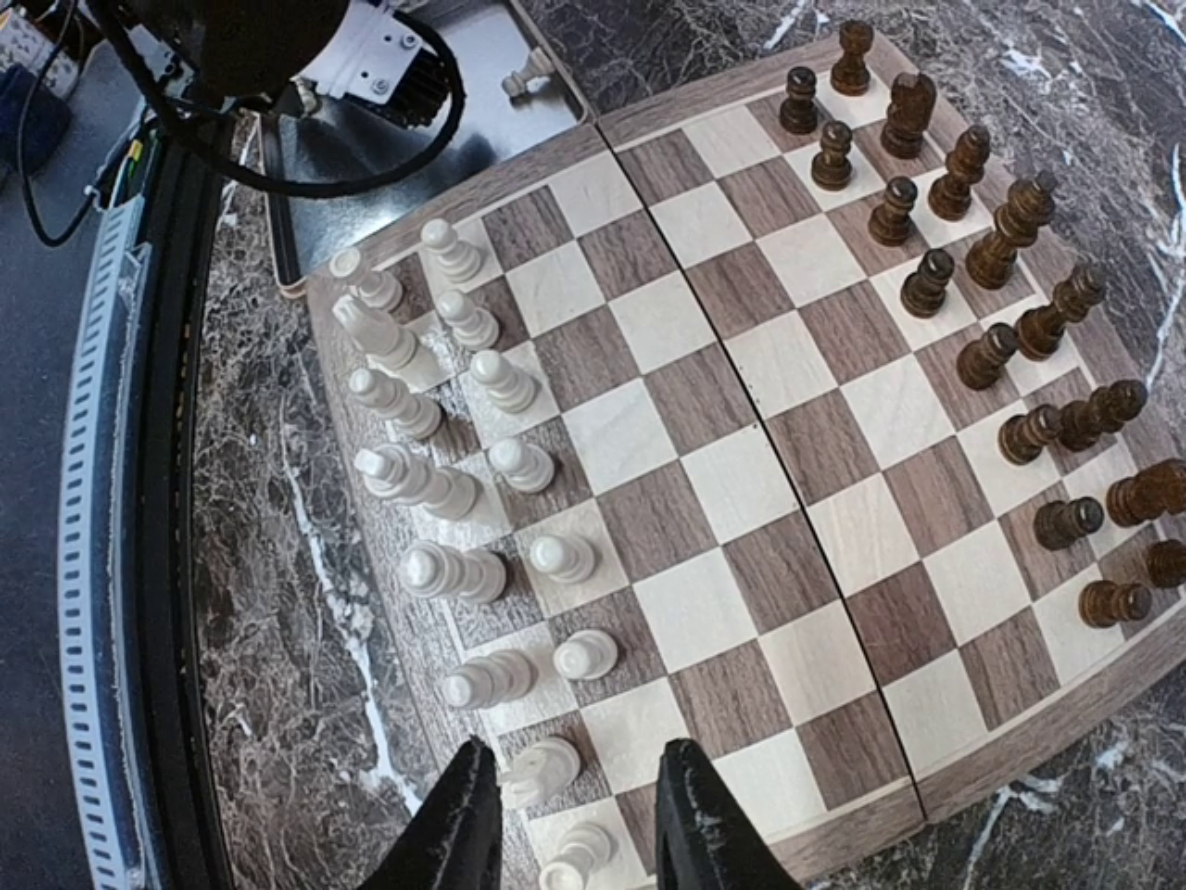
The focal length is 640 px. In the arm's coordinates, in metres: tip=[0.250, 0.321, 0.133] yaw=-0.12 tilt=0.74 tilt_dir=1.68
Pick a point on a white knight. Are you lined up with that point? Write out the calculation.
White knight: pixel (543, 764)
Spot straight below the gripper: (643, 696)
Gap right in the picture ≈ -0.025 m
Gap up in the picture ≈ -0.016 m
Picture right, in the arm's axes = (cos(yaw), sin(yaw)) = (cos(-0.12), sin(-0.12)) = (0.993, -0.120)
Picture up, in the arm's axes = (-sin(yaw), cos(yaw)) = (0.120, 0.993)
Move = gap right × picture right + gap up × picture up = -0.025 × (0.993, -0.120) + (-0.016) × (0.120, 0.993) = (-0.027, -0.013) m
Goal = tip + move = (0.250, 0.321) + (-0.027, -0.013) = (0.223, 0.308) m
Length of the move = √((-0.027)² + (-0.013)²) = 0.030 m
Lined up (within 0.02 m)? 0.030 ≥ 0.02, so no
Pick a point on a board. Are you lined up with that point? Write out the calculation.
Board: pixel (742, 481)
Spot straight below the gripper: (643, 696)
Gap right in the picture ≈ 0.032 m
Gap up in the picture ≈ 0.066 m
Picture right, in the arm's axes = (cos(yaw), sin(yaw)) = (cos(-0.12), sin(-0.12)) = (0.993, -0.120)
Picture up, in the arm's axes = (-sin(yaw), cos(yaw)) = (0.120, 0.993)
Move = gap right × picture right + gap up × picture up = 0.032 × (0.993, -0.120) + 0.066 × (0.120, 0.993) = (0.040, 0.062) m
Goal = tip + move = (0.250, 0.321) + (0.040, 0.062) = (0.290, 0.383) m
Length of the move = √(0.040² + 0.062²) = 0.074 m
Lined up (within 0.02 m)? 0.074 ≥ 0.02, so no
